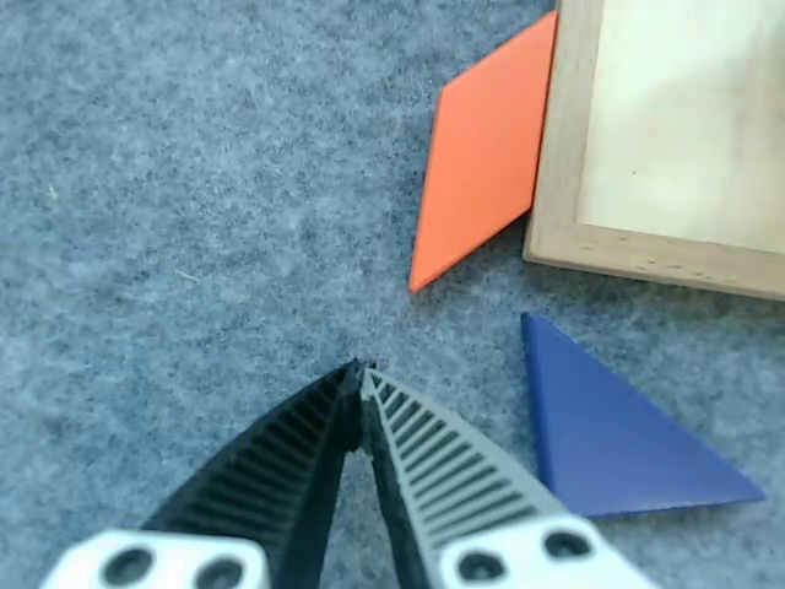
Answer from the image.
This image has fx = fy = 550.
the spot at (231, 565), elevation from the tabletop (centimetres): 6
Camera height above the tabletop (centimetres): 13
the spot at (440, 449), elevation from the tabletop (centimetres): 4
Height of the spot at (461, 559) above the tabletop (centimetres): 6
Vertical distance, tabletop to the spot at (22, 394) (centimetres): 0
